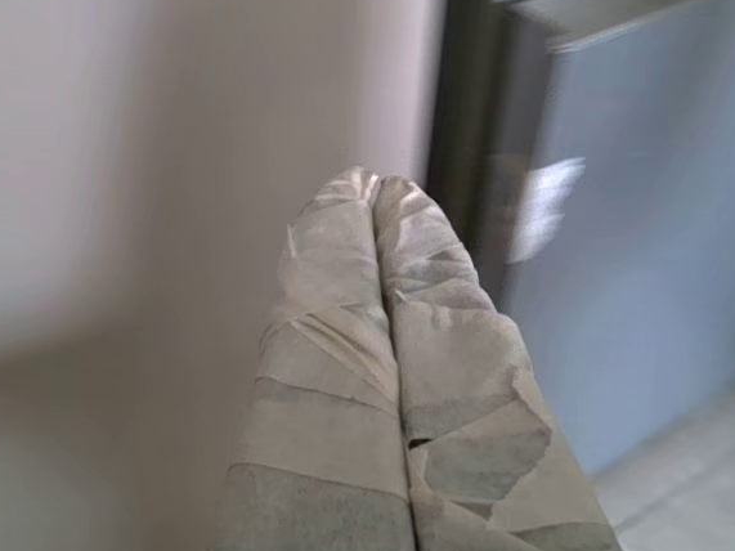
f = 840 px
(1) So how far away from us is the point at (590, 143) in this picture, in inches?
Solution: 24.3 in
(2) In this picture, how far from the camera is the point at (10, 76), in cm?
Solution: 41.3 cm
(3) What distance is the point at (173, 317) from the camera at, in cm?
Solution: 60.4 cm
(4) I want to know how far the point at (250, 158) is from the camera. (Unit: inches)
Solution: 21.6 in
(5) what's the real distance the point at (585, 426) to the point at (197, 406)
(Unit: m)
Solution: 0.521 m
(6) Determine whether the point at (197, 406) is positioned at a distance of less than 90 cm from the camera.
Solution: yes
